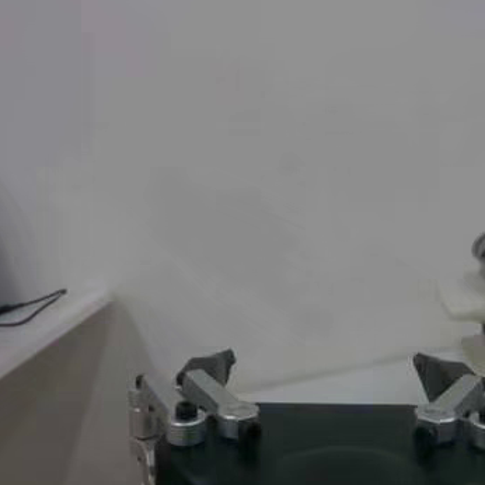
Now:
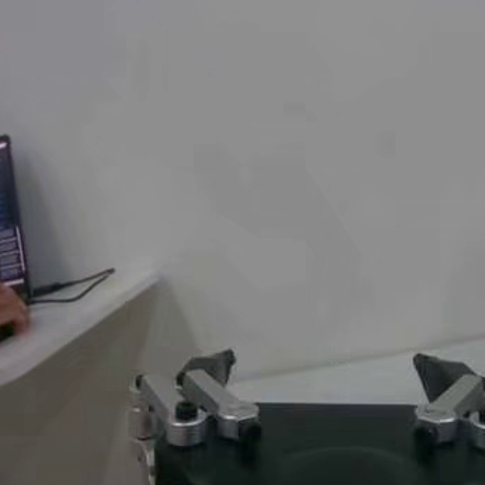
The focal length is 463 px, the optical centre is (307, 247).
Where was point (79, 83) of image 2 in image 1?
[27, 99]
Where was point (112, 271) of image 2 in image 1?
[64, 291]
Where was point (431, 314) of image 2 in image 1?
[389, 329]
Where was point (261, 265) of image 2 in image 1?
[219, 283]
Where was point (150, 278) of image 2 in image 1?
[104, 298]
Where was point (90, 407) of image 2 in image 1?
[41, 434]
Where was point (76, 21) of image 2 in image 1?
[24, 36]
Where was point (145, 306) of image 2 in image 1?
[99, 327]
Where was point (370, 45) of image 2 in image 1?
[325, 65]
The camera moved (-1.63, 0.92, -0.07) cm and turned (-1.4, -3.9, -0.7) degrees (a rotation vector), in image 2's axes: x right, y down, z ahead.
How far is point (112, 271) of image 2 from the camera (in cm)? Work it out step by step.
Same point in image 1: (64, 291)
Lens distortion: small
Corrected for the turn = (64, 291) rotated by (1.4, 3.9, 0.7) degrees = (103, 276)
Disparity in x = 103 − 112 = -9 px, too small to triangulate
Depth ≈ 72.7 cm
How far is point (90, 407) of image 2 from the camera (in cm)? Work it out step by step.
Same point in image 1: (41, 434)
Lens distortion: small
Corrected for the turn = (41, 434) rotated by (1.4, 3.9, 0.7) degrees = (82, 412)
Disparity in x = 82 − 90 = -8 px, too small to triangulate
Depth ≈ 78.3 cm
